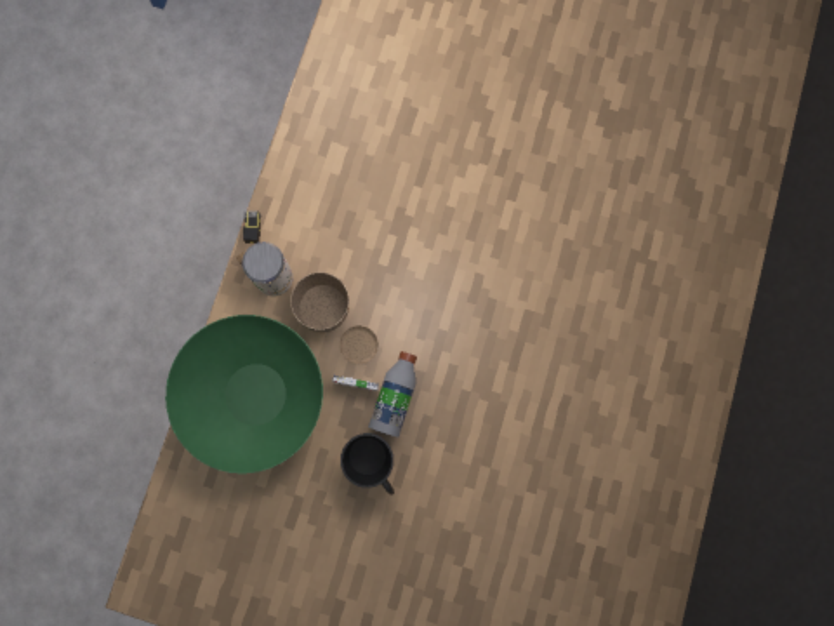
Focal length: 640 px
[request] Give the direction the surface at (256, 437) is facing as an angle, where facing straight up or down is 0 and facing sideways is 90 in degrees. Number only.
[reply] 44
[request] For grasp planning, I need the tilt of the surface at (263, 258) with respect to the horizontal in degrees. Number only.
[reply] 0
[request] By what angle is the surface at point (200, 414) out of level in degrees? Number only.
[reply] 50
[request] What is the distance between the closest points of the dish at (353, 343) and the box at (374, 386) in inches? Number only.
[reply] 1.1
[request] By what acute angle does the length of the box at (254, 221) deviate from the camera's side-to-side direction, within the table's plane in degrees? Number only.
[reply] 90
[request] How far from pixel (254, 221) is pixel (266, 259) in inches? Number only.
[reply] 5.6
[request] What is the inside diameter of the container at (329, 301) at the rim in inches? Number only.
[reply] 3.6
